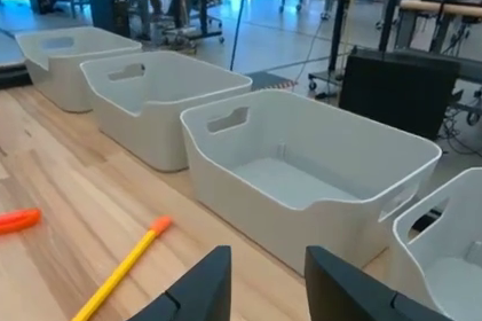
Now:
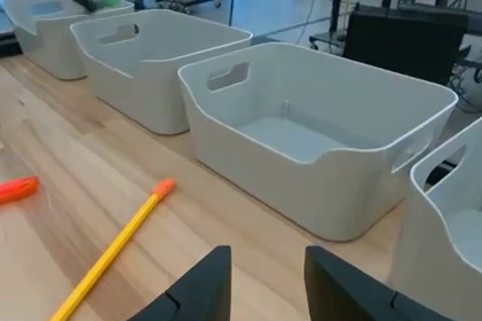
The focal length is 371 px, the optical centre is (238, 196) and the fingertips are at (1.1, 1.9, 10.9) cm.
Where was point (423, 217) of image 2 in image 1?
[403, 267]
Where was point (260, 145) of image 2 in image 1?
[256, 189]
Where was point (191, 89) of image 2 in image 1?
[192, 132]
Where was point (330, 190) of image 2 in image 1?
[319, 237]
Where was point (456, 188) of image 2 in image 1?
[440, 236]
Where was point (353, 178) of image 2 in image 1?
[340, 226]
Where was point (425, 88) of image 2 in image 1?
[411, 142]
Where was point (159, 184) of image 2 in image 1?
[157, 220]
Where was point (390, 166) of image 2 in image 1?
[378, 215]
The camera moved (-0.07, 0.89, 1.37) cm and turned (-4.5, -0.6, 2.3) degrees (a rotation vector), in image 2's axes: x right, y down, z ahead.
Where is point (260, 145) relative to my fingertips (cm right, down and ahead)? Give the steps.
Same point in image 1: (256, 189)
Lens distortion: small
With the camera's turn undone = (256, 189) rotated by (4.5, 0.6, -2.3) degrees = (259, 159)
Disparity in y = 159 - 145 = 14 px
Pixels from centre = 159 - 196 = -37 px
Depth = (focal length · move down - pixels from centre · move ahead) / disparity = (371 · 0.89 - (-37) · 1.37) / 14 = (330.19 - (-50.69)) / 14 = 380.88 / 14 = 27.2 cm
Right of the camera = (x - centre x) · depth / focal length = (260 - 238) · 27.2 / 371 = 1.6 cm
Down from the camera = (y - centre y) · depth / focal length = (145 - 196) · 27.2 / 371 = -3.7 cm
From the fingertips = (right, down, depth) - fingertips = (1.6, -3.7, 27.2) - (1.1, 1.9, 10.9) = (0.5, -5.6, 16.3) cm
Between the fingers? no
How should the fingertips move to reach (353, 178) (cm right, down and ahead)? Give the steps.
Same point in image 1: (340, 226)
Lens distortion: small
With the camera's turn undone = (340, 226) rotated by (4.5, 0.6, -2.3) degrees = (344, 193)
Disparity in y = 193 - 178 = 15 px
Pixels from centre = 193 - 196 = -3 px
Depth = (focal length · move down - pixels from centre · move ahead) / disparity = (371 · 0.89 - (-3) · 1.37) / 15 = (330.19 - (-4.11)) / 15 = 334.3 / 15 = 22.3 cm
Right of the camera = (x - centre x) · depth / focal length = (353 - 238) · 22.3 / 371 = 6.9 cm
Down from the camera = (y - centre y) · depth / focal length = (178 - 196) · 22.3 / 371 = -1.1 cm
From the fingertips = (right, down, depth) - fingertips = (6.9, -1.1, 22.3) - (1.1, 1.9, 10.9) = (5.8, -3.0, 11.4) cm
Between the fingers? no
